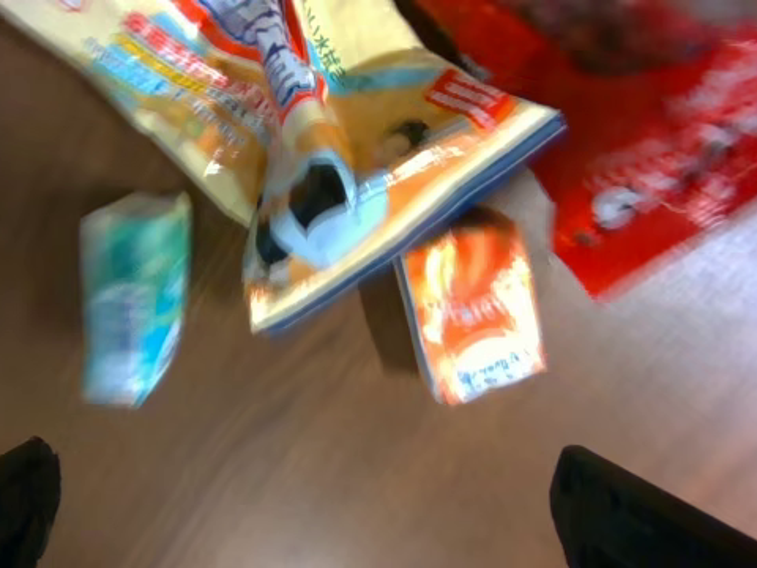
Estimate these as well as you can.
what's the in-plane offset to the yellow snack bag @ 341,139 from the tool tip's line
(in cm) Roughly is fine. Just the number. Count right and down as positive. [+1, -4]
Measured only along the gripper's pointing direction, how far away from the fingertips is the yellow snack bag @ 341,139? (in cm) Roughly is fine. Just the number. 11
